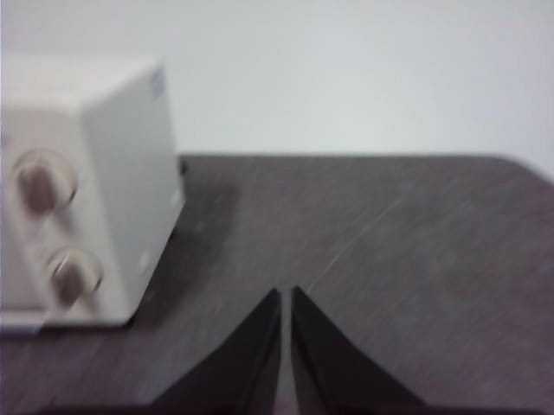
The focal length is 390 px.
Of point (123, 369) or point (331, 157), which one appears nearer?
point (123, 369)

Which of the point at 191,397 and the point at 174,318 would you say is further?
the point at 174,318

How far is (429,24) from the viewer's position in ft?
2.126

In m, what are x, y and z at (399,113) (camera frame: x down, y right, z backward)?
(-0.170, 0.212, -0.717)

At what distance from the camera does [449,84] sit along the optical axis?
695 mm

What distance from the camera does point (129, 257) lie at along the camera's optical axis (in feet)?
0.985

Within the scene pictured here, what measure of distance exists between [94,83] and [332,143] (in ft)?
1.685

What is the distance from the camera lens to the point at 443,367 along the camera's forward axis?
0.314m

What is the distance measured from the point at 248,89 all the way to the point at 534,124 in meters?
0.540

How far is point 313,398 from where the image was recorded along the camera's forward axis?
80 mm

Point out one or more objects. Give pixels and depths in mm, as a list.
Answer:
- oven (82, 191): 250 mm

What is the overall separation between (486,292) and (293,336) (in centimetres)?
36.2

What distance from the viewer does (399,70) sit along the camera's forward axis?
0.680 metres

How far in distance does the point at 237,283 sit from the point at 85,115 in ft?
0.741

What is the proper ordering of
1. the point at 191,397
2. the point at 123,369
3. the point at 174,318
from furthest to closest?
the point at 174,318 → the point at 123,369 → the point at 191,397

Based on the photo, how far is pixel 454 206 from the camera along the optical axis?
0.571 metres

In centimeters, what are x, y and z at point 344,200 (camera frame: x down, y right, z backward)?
(-0.9, 8.9, -57.9)

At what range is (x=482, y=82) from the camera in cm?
69.6
